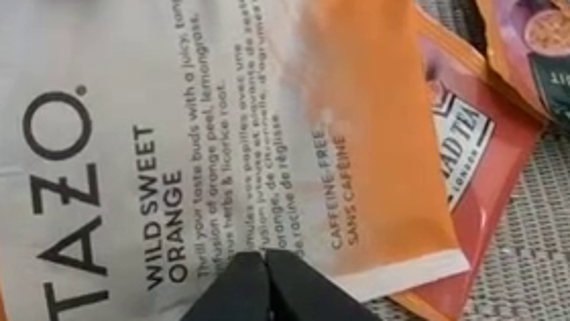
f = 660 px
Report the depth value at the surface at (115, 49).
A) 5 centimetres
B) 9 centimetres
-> B)
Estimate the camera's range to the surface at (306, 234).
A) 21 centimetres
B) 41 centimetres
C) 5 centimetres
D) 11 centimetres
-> D)
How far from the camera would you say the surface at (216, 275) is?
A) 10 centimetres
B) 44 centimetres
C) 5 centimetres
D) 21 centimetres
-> A)
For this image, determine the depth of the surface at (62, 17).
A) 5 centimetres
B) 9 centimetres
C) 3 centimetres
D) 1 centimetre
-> B)
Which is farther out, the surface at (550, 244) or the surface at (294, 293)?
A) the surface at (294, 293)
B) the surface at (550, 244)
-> B)
